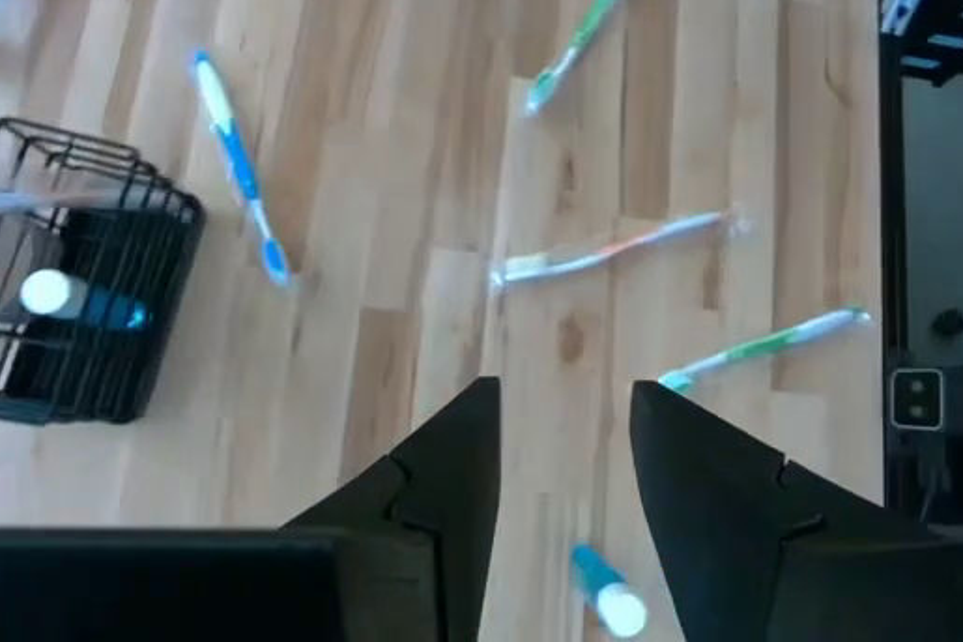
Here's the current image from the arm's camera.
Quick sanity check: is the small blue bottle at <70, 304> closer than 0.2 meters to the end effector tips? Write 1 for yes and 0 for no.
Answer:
0
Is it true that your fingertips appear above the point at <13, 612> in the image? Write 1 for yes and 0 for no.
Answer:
1
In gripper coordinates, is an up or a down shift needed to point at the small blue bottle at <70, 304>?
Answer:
down
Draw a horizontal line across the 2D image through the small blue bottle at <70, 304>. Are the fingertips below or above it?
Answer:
below
